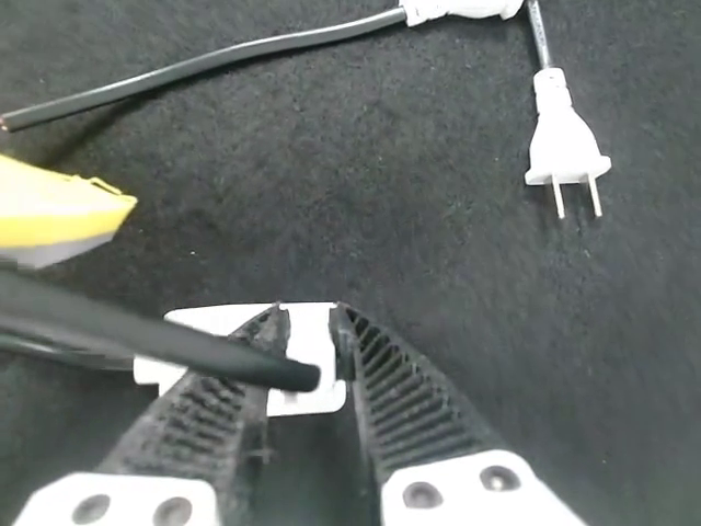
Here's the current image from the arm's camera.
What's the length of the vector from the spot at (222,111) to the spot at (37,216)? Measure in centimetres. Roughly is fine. 8 cm
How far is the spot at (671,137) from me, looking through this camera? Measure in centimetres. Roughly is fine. 18 cm
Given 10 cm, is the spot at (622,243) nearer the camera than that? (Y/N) N
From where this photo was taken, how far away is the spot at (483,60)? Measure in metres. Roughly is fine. 0.17 m
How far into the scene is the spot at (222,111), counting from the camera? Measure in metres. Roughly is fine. 0.16 m
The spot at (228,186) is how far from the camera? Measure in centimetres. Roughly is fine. 16 cm
